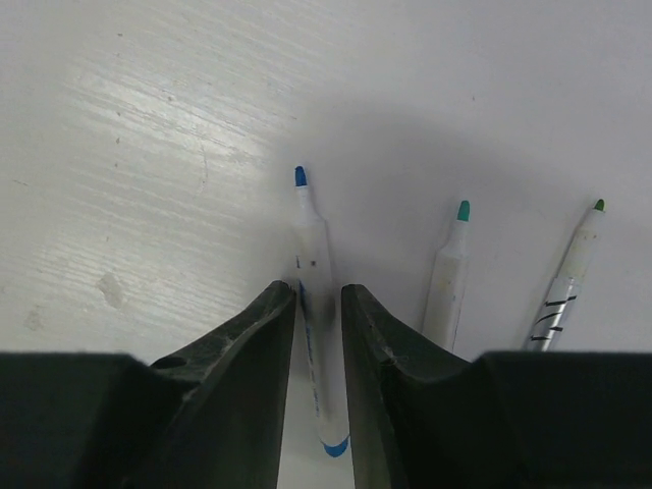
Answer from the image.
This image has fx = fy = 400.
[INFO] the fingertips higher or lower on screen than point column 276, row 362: higher
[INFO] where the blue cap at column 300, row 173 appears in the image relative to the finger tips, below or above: above
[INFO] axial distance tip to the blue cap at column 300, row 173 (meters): 0.03
